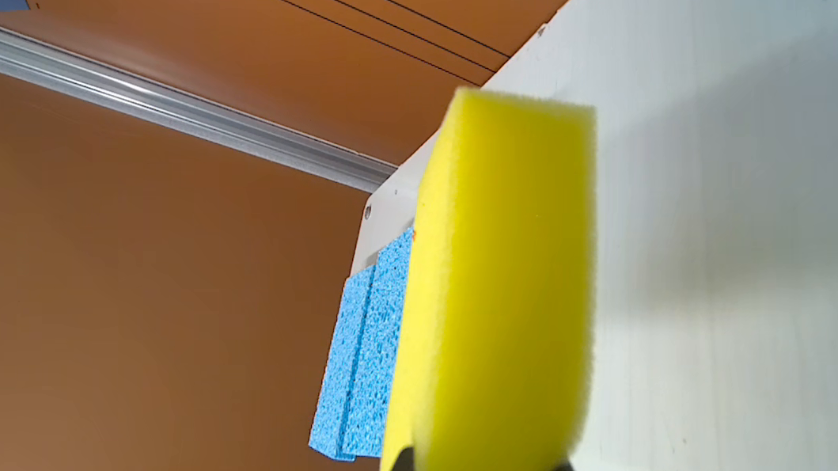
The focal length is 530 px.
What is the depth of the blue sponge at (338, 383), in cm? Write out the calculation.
Actual size ≈ 12.6 cm
Endpoints: (330, 457), (350, 277)
Size in pixels = √((350 - 330)² + (457 - 277)²) = 181 px
Depth = focal length · actual size / size in pixels = 530 · 12.6 / 181 = 36.9 cm
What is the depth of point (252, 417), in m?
0.747
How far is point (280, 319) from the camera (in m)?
0.795
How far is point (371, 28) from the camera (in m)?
0.563
